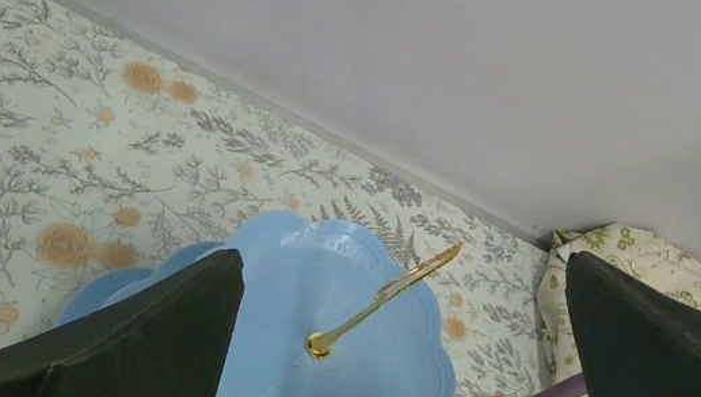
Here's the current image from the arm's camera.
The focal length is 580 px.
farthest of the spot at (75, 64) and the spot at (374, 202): The spot at (374, 202).
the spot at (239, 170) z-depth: 61.2 cm.
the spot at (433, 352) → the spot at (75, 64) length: 44.4 cm.
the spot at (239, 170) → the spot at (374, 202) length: 16.6 cm.
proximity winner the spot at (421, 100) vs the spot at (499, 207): The spot at (421, 100).
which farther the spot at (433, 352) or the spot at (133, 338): The spot at (433, 352).
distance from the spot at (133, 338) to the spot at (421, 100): 60.4 cm.
